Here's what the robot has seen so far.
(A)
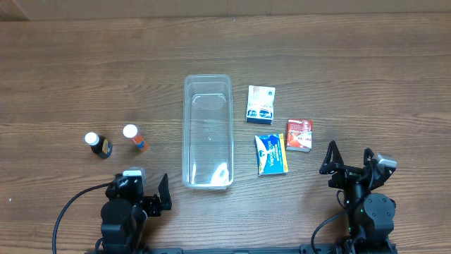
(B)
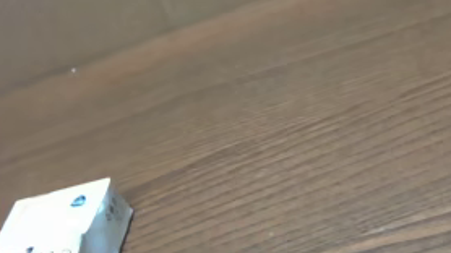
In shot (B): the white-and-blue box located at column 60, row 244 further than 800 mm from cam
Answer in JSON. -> {"result": false}
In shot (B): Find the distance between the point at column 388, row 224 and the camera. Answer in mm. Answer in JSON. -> {"result_mm": 300}
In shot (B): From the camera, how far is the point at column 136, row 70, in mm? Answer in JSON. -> {"result_mm": 586}
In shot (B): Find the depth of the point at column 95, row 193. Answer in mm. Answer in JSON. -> {"result_mm": 372}
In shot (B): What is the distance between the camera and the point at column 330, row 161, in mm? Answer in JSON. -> {"result_mm": 358}
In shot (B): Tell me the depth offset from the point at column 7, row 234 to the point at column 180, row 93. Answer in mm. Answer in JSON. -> {"result_mm": 136}
